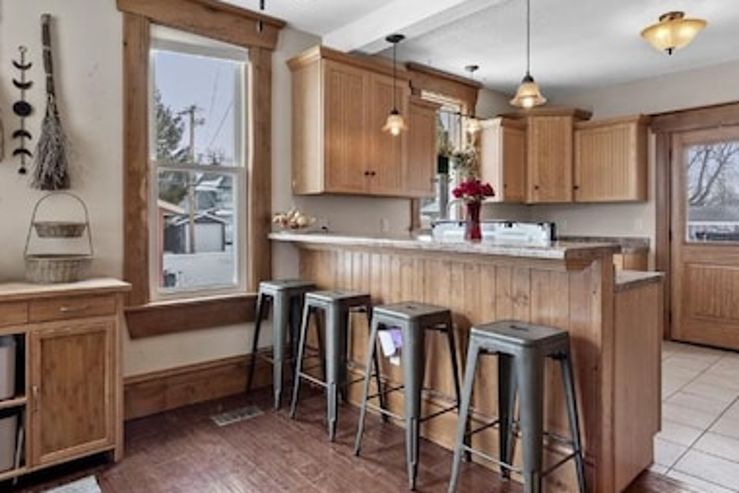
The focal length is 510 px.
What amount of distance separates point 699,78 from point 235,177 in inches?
182

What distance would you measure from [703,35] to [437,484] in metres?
4.13

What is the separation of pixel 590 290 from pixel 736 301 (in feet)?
12.3

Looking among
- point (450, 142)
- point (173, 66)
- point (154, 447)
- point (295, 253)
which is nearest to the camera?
point (154, 447)

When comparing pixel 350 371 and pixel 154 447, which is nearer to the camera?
pixel 154 447

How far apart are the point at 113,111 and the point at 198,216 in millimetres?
868

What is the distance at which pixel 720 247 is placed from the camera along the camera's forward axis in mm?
5072

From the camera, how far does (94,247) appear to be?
3.06m

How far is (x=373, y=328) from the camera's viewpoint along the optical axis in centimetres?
276

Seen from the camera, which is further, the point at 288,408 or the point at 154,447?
the point at 288,408

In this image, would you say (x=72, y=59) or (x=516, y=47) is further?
(x=516, y=47)

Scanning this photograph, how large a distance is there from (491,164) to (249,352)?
336 centimetres

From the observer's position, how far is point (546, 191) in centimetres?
579

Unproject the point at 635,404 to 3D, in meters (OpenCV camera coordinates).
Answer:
(1.26, 0.75, 2.48)

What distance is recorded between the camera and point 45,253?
9.44ft

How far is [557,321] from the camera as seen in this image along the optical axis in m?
2.37

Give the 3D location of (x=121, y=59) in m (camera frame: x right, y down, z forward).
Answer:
(-1.55, -1.17, 3.10)

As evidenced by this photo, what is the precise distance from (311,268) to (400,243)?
1210 millimetres

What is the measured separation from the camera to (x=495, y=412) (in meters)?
2.66

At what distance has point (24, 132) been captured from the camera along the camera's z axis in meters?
2.79

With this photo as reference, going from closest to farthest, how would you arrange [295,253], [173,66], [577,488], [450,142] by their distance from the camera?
[577,488] → [173,66] → [295,253] → [450,142]

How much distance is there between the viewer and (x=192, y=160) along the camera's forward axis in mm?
3497

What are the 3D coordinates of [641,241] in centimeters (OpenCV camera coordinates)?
(294, -7, 554)
